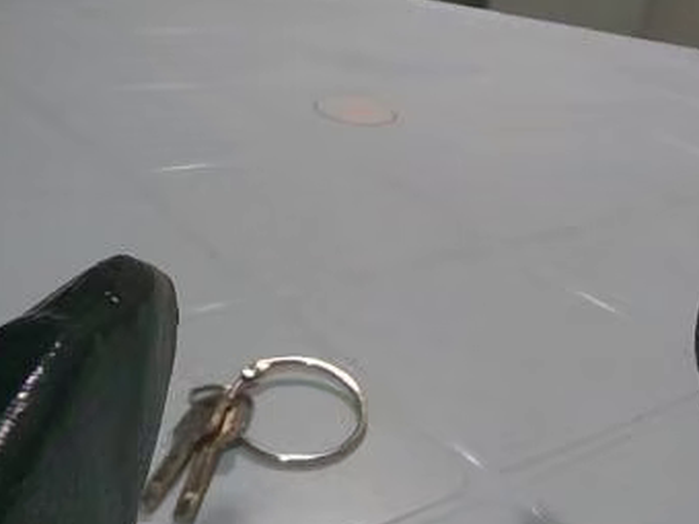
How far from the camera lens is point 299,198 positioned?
377 mm

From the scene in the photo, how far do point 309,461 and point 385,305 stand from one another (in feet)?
0.297

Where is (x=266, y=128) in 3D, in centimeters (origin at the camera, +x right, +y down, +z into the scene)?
(-4.6, -7.2, 44.9)

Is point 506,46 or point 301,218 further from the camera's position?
point 506,46

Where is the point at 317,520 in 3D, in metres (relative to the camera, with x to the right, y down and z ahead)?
(-0.008, 0.065, 0.211)

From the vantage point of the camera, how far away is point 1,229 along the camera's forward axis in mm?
319

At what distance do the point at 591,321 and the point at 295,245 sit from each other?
0.392 feet

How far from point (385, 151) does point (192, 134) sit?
0.331 feet

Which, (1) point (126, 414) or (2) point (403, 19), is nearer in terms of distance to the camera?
(1) point (126, 414)

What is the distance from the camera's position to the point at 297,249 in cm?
33.4

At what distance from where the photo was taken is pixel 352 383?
25.8 cm

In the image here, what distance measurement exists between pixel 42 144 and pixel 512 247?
0.222 meters

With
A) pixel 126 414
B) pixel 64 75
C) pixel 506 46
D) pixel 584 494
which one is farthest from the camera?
pixel 506 46

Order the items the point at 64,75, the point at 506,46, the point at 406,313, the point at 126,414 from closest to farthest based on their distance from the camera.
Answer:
the point at 126,414 < the point at 406,313 < the point at 64,75 < the point at 506,46

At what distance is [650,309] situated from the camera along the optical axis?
32.7 cm

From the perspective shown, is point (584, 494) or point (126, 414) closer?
point (126, 414)

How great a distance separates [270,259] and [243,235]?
0.021 m

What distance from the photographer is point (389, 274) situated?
0.326 meters

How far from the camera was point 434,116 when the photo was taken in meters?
0.505

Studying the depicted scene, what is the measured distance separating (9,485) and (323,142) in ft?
1.280

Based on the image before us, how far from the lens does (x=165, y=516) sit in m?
0.206

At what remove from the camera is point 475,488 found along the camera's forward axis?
0.747 ft

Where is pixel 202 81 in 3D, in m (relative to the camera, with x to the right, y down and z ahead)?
(-0.090, -0.110, 0.504)
